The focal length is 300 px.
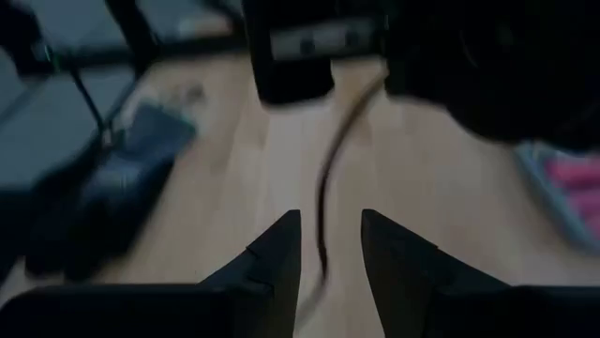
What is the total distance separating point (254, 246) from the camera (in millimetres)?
75

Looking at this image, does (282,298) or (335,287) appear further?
(335,287)

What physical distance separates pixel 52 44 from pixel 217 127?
0.460 m

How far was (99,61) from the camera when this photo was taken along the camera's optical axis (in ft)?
1.865

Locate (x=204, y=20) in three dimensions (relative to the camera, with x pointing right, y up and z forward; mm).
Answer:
(-209, 319, 642)

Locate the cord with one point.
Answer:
(322, 203)

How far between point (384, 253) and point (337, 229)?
0.204 metres

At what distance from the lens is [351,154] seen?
13.43 inches

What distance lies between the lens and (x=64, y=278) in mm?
278

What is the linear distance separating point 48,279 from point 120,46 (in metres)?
0.474

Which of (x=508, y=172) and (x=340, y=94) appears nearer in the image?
(x=508, y=172)

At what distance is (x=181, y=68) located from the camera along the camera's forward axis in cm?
53.5

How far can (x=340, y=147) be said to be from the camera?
13.79 inches

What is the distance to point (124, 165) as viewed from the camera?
33.5cm

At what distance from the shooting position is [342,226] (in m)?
0.283

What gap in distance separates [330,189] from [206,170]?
0.149m

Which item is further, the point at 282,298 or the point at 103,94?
the point at 103,94

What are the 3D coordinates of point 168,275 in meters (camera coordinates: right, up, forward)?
(-0.122, -0.095, 0.274)
